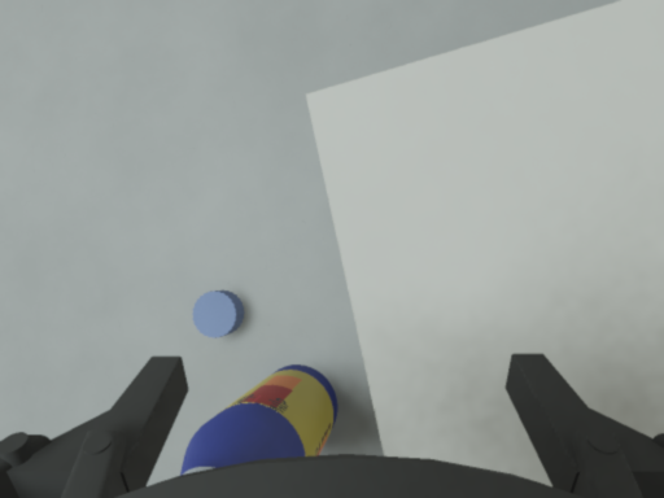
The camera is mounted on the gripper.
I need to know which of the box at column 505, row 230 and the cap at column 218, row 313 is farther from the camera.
The cap
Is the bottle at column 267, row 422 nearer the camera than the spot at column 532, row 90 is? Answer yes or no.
Yes
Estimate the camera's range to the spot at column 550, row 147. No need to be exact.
19 centimetres
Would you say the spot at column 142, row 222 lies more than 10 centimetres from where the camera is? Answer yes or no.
Yes
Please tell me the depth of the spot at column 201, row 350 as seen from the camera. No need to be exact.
27 centimetres
